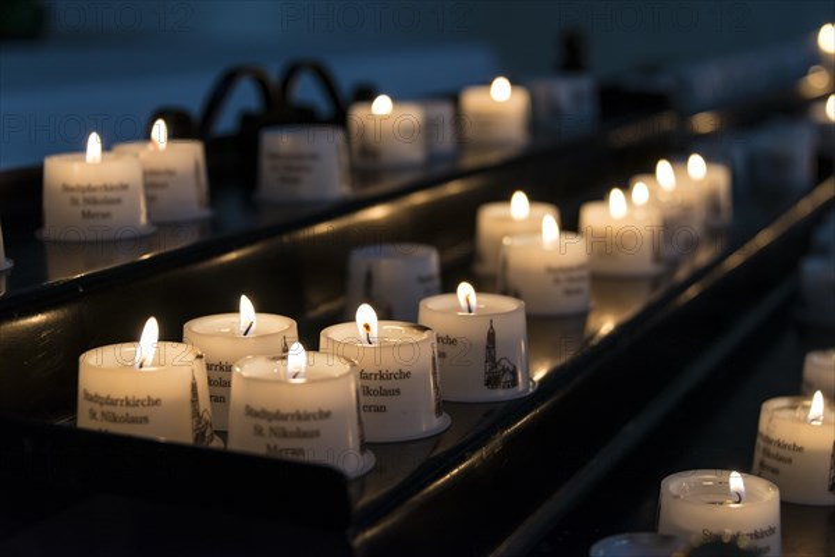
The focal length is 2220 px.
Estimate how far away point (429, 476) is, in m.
0.962
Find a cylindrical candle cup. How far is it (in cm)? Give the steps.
Pixel: (234, 350)
Edges: (209, 373), (281, 315)
Apparent size = sqrt((281 - 209)^2 + (373 - 315)^2) = 92 px
Real size: about 4.2 cm
Depth = focal length * real size / apparent size = 2220 * 4.2 / 92 = 101.3 cm
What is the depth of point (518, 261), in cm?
126.3
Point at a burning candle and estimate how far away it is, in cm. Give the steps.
Pixel: (298, 410)
Edges: (233, 379), (373, 456)
Apparent size = sqrt((373 - 233)^2 + (456 - 379)^2) = 160 px
Real size: about 6.7 cm
Depth = focal length * real size / apparent size = 2220 * 6.7 / 160 = 93.0 cm
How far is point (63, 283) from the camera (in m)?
1.024
